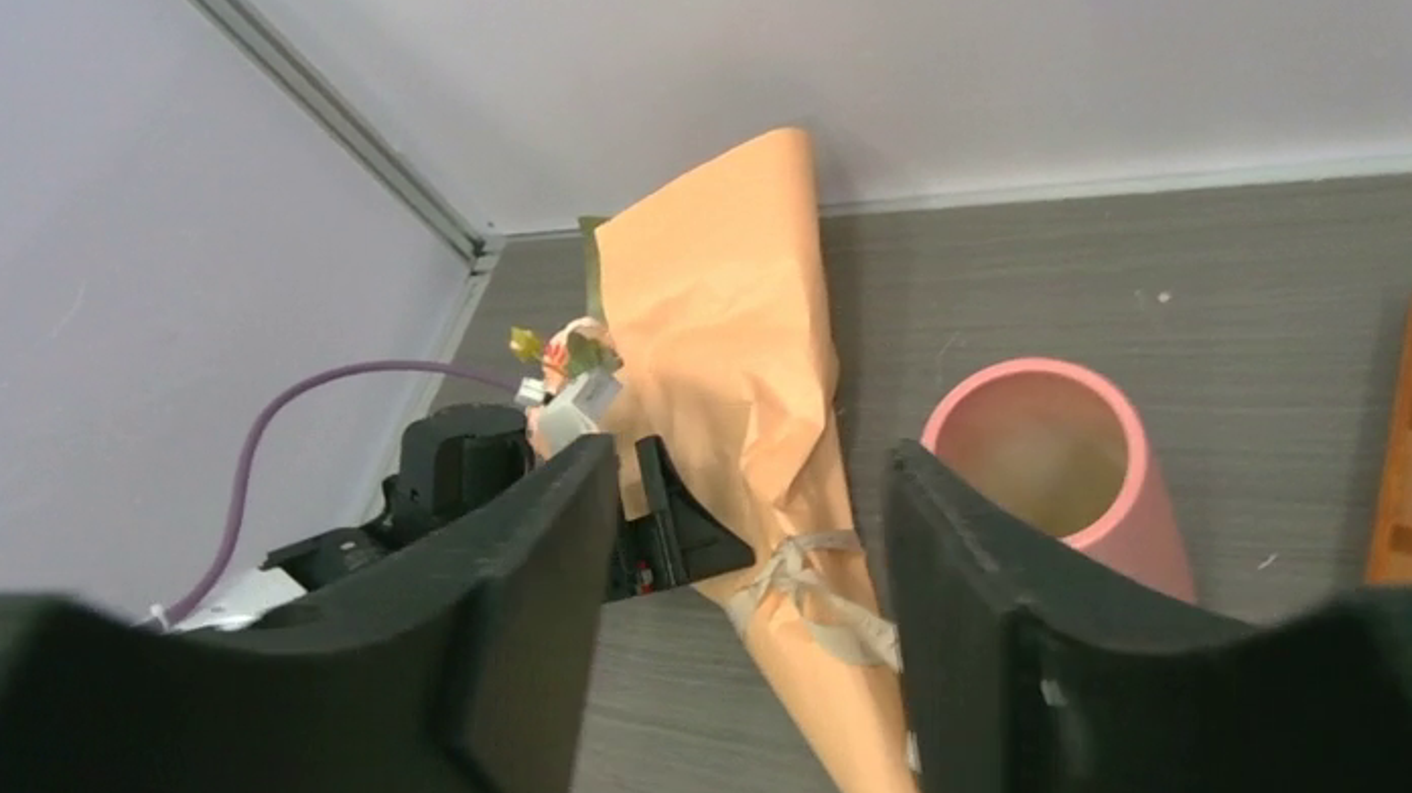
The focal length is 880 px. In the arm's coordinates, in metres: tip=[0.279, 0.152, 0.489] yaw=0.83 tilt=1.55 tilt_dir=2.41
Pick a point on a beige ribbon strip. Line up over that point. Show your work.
Beige ribbon strip: at (857, 639)
Where the gripper would land: below the picture
Gap right in the picture ~ -0.107 m
Gap up in the picture ~ 0.122 m
Picture right, in the arm's axes = (cos(yaw), sin(yaw)) = (cos(0.83), sin(0.83)) = (0.675, 0.738)
Picture up, in the arm's axes = (-sin(yaw), cos(yaw)) = (-0.738, 0.675)
Move = gap right * picture right + gap up * picture up = -0.107 * (0.675, 0.738) + 0.122 * (-0.738, 0.675) = (-0.162, 0.003) m
Target = tip + move = (0.279, 0.152) + (-0.162, 0.003) = (0.117, 0.155) m
Distance to move = sqrt((-0.162)**2 + 0.003**2) = 0.162 m
Lined up before the move (within 0.02 m)? 0.162 >= 0.02, so no
